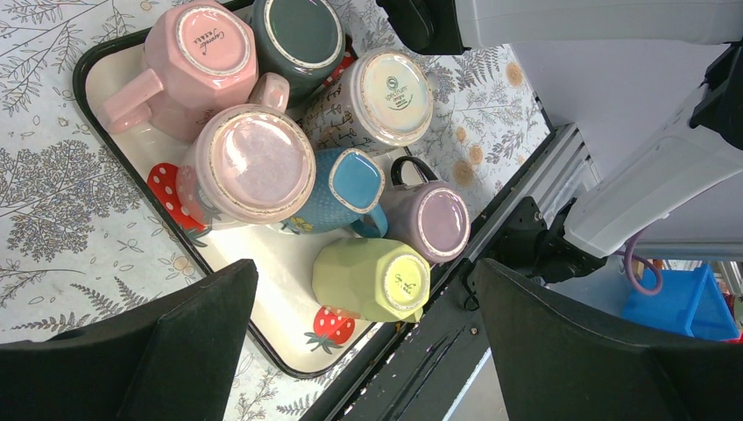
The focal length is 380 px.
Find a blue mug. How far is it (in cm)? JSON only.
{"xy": [349, 180], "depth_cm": 31.0}
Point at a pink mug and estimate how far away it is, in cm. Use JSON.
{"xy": [197, 79], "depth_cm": 24.8}
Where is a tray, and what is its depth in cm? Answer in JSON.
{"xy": [287, 315], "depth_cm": 37.9}
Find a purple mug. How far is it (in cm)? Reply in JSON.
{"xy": [424, 208], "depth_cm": 37.3}
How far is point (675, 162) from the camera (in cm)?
29.6
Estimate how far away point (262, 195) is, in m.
0.26
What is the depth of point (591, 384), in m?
0.07
